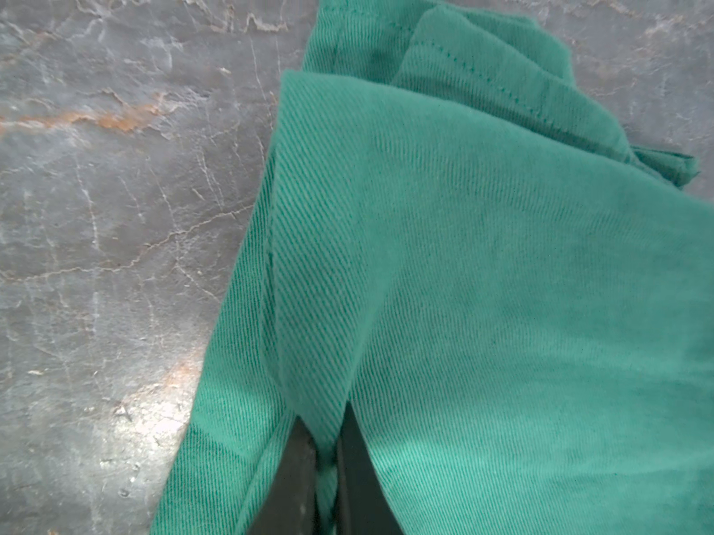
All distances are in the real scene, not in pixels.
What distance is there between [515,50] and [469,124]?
5.4 centimetres

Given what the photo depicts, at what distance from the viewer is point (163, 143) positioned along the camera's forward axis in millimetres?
112

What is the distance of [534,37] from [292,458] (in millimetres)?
187

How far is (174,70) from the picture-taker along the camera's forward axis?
0.360 feet

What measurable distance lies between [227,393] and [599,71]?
238 millimetres

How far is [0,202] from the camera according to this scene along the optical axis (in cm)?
9.7

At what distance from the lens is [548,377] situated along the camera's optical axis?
12.6cm

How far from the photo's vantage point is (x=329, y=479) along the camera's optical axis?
78 millimetres

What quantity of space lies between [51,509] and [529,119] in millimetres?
261

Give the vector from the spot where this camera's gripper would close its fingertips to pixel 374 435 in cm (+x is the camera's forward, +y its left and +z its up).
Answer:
(2.1, -1.6, -1.1)

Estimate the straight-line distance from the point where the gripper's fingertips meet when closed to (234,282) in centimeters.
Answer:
6.3

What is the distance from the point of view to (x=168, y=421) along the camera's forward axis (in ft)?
0.41

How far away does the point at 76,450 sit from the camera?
0.376ft

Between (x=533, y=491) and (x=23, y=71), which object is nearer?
(x=23, y=71)

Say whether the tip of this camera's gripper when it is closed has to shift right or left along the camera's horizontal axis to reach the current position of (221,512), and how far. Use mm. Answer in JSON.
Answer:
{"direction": "left", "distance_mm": 47}

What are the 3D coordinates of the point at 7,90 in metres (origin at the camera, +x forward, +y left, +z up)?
(0.093, 0.127, 0.060)

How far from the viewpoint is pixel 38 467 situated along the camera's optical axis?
0.11 m

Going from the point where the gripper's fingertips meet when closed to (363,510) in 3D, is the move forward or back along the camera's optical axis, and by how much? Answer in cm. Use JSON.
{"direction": "back", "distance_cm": 3.6}

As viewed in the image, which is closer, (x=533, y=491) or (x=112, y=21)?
(x=112, y=21)

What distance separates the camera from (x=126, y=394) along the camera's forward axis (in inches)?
4.64

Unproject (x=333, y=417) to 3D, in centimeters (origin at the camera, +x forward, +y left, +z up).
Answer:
(8.2, 0.7, -3.8)

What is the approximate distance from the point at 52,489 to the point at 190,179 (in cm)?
13.3

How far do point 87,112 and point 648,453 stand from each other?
25.4 cm

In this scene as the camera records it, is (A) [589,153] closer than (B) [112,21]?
No

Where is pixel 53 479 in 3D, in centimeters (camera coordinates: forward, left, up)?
(11.3, 12.6, -8.2)
